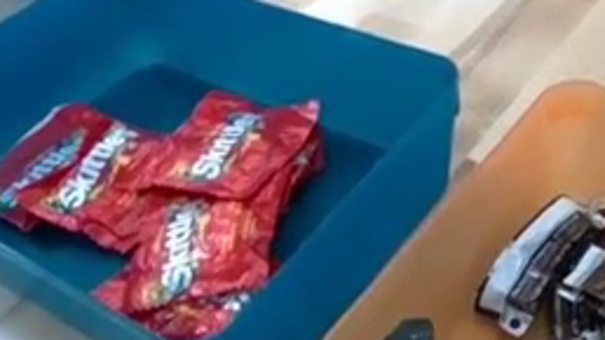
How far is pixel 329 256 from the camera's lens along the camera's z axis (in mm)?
310

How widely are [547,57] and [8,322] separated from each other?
0.33 metres

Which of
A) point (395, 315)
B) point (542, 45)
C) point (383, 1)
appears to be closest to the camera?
point (395, 315)

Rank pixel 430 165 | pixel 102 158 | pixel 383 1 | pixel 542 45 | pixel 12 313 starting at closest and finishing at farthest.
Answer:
pixel 430 165
pixel 12 313
pixel 102 158
pixel 542 45
pixel 383 1

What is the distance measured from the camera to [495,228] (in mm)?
328

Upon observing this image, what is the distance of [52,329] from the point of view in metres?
0.38

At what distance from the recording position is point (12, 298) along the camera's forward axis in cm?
39.7

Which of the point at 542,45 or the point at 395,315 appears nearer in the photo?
the point at 395,315

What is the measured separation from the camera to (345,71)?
406mm

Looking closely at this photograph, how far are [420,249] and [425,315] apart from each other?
0.122ft

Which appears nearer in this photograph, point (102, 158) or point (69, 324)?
point (69, 324)

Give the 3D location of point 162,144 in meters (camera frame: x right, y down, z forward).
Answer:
(-0.072, -0.013, 0.432)

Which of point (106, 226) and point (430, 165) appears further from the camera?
point (106, 226)

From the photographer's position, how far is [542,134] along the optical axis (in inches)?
13.05

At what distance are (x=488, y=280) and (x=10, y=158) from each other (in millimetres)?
287

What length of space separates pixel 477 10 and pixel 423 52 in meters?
0.16

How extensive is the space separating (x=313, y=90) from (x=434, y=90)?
3.32 inches

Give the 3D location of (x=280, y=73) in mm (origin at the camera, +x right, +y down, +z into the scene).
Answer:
(-10, -54, 443)

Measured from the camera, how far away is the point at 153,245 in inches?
14.83

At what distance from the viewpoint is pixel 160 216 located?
1.280 ft

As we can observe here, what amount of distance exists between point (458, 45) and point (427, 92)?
119mm

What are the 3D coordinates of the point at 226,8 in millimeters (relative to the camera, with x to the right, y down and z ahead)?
(-39, -89, 442)

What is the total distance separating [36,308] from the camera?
0.39 meters
